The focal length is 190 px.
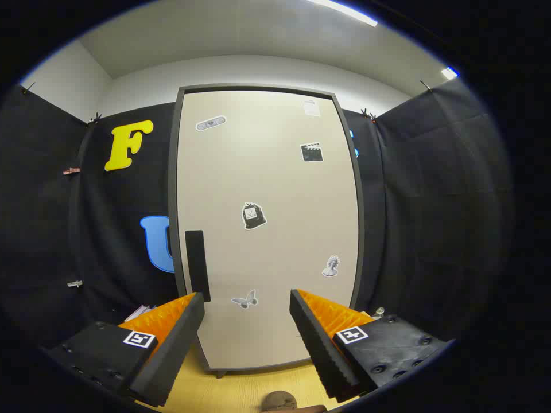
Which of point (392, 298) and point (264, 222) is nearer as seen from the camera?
point (264, 222)

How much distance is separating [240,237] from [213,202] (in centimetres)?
8.1

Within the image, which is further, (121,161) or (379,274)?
(379,274)

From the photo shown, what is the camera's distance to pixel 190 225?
0.943ft

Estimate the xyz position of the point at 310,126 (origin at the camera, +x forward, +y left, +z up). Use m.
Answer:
(0.365, -0.080, 0.194)

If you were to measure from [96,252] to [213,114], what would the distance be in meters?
0.956

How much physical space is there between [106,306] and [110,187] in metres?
0.778

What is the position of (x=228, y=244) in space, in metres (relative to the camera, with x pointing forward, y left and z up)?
(0.300, 0.078, -0.073)

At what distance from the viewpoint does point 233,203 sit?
1.014ft

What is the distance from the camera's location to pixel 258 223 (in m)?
0.316

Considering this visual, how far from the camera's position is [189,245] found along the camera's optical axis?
28.1cm

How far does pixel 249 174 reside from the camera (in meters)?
0.321

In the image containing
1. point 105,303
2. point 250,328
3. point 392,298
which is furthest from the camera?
point 392,298

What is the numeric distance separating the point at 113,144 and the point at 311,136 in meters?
0.979

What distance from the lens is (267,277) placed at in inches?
12.22

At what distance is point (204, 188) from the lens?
30.0 centimetres

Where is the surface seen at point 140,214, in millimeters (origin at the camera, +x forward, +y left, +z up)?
(688, 598, -38)

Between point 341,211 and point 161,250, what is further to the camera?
point 161,250

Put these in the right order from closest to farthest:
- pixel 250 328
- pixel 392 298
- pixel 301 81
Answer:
pixel 250 328
pixel 392 298
pixel 301 81

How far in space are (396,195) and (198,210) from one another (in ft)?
3.444

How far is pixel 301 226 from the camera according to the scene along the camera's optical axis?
33.3cm

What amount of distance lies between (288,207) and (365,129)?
1.183m

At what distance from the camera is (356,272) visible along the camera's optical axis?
355 mm
